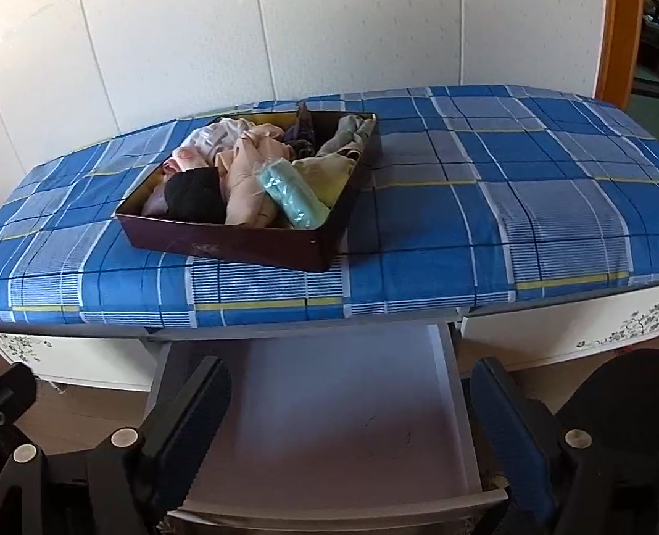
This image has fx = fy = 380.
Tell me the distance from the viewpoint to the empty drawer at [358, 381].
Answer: 56.3 centimeters.
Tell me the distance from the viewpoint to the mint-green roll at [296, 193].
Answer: 35.2 centimeters.
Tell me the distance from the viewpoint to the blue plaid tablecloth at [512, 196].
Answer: 39.2 centimeters.
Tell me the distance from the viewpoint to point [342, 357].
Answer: 59.6 centimeters.
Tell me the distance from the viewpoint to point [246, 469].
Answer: 48.3 centimeters.
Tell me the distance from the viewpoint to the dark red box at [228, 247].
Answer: 35.7 centimeters.
